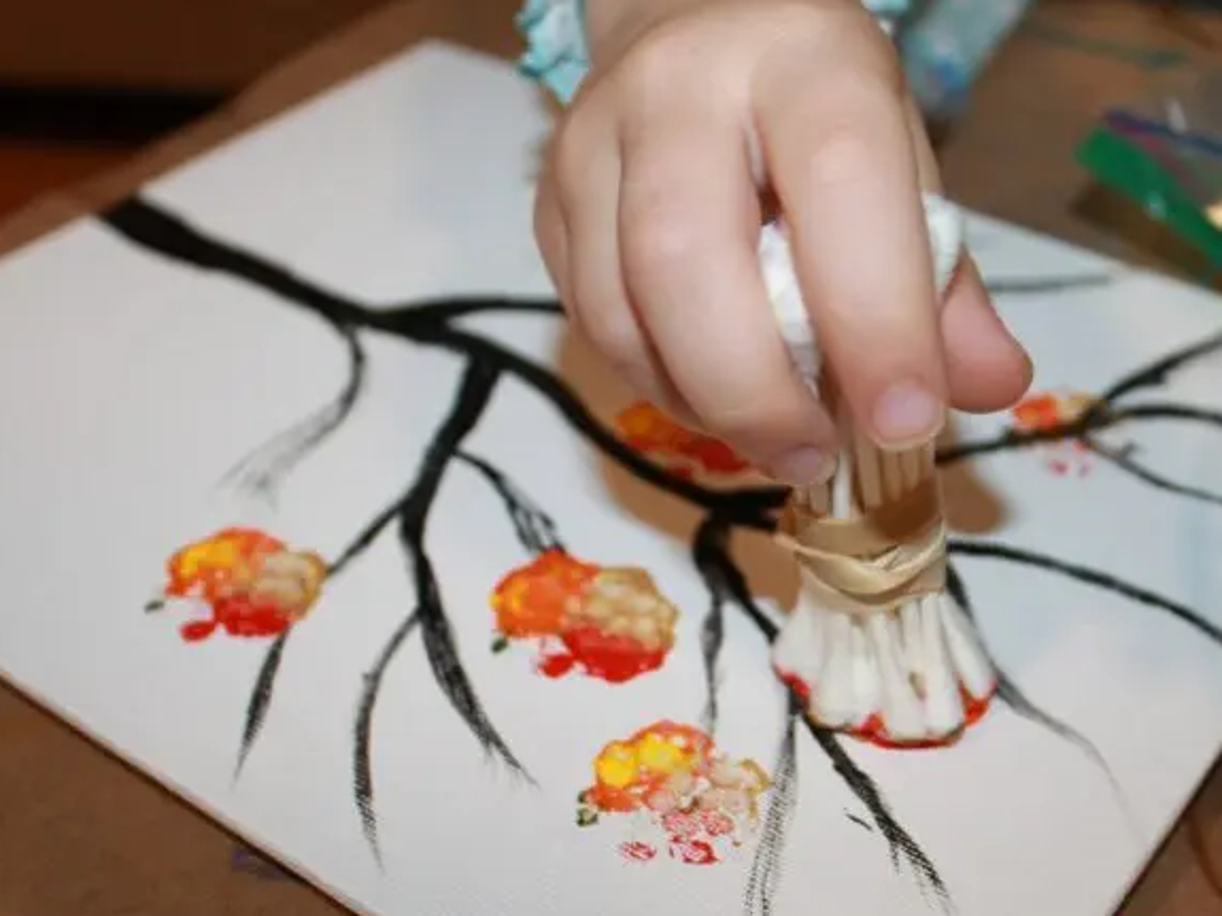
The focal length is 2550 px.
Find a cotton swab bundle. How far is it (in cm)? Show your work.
Location: (874, 557)
Edge pixels: (781, 226), (895, 744)
Apparent span = sqrt((895 - 781)^2 + (744 - 226)^2) = 530 px
Physical span: about 7.0 cm
Depth = focal length * physical span / apparent span = 2550 * 7.0 / 530 = 33.7 cm
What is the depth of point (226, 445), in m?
0.397
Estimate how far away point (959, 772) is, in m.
0.341
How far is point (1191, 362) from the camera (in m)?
0.410
